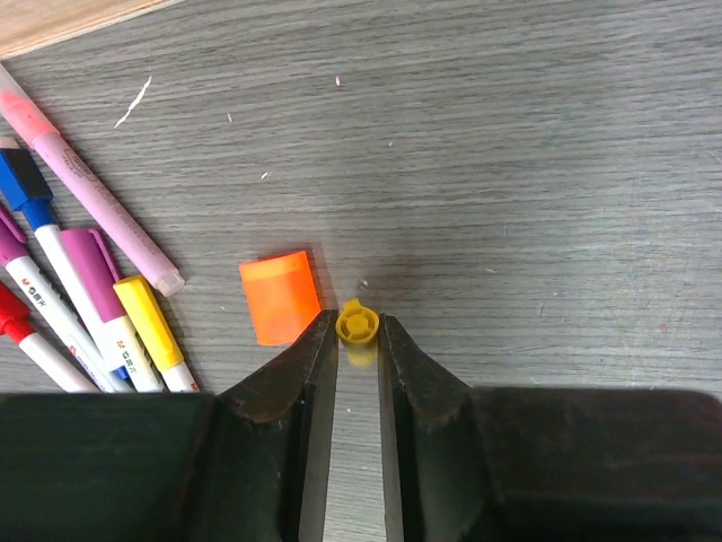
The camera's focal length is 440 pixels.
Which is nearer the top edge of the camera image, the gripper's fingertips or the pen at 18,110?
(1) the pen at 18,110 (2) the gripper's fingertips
1
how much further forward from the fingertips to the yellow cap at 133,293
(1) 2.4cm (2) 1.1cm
1
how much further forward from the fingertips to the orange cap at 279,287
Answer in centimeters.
1.4cm.
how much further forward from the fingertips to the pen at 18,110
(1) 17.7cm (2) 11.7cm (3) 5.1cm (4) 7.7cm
4
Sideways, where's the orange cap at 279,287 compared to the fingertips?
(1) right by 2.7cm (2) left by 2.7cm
2
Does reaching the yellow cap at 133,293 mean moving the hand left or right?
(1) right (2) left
2
